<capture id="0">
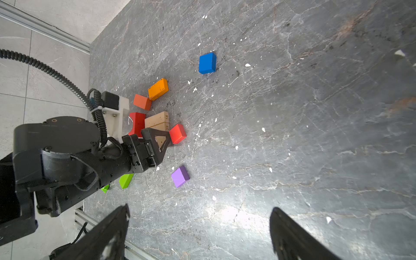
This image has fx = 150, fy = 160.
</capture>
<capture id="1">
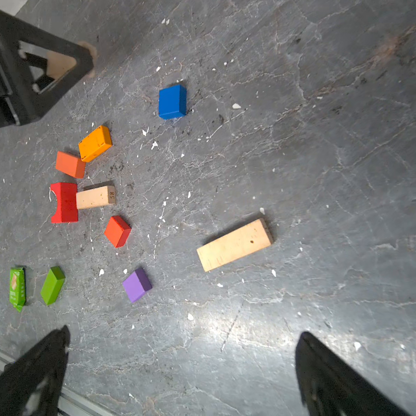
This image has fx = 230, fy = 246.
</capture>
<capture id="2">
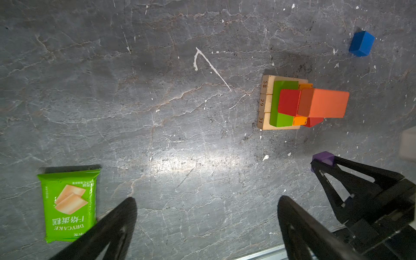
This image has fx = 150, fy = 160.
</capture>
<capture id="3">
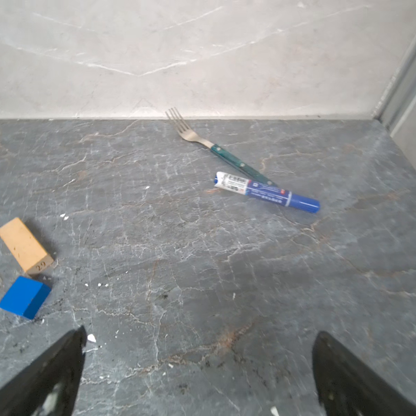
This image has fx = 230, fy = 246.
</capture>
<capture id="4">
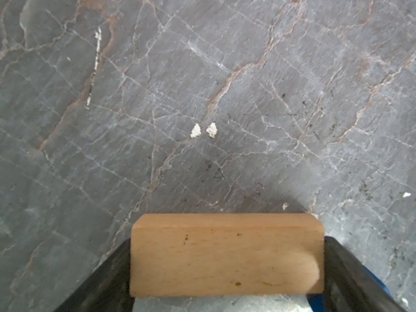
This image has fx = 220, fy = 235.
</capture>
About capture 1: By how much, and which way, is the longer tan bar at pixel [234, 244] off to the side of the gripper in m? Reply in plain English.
The lateral move that lines the hand up with the longer tan bar at pixel [234, 244] is 0.054 m right.
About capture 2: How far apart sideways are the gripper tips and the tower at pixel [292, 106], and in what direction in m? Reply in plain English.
Measured sideways from the fingers, the position of the tower at pixel [292, 106] is 0.105 m right.
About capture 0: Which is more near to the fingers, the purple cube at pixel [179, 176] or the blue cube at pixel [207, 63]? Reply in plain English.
If you compare the purple cube at pixel [179, 176] and the blue cube at pixel [207, 63], the one nearest the gripper jaws is the purple cube.
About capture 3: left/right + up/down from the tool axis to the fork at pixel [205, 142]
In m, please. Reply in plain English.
To face the fork at pixel [205, 142] head-on, the hand should translate 0.013 m right and 0.009 m up.
